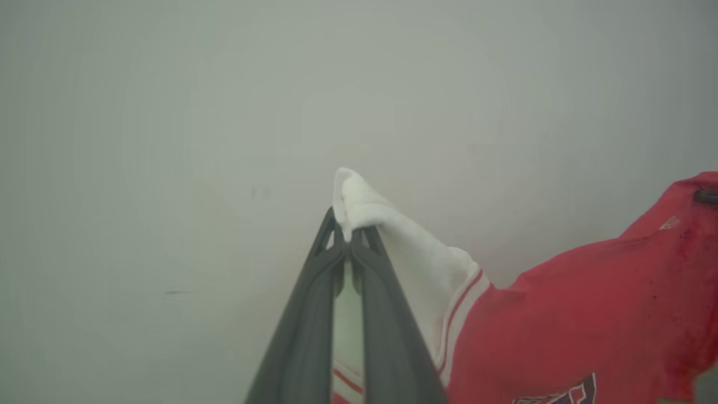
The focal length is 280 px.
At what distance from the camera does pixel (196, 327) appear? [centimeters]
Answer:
31.7 centimeters.
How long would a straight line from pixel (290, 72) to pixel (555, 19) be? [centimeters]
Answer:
roughly 32.9 centimeters
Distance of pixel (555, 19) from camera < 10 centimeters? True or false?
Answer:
false
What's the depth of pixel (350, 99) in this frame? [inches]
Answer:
Close to 11.3 inches.
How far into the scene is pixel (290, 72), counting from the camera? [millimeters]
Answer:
It's roughly 270 millimeters from the lens.
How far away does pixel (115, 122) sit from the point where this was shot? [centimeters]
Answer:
Depth: 24.9 centimeters.
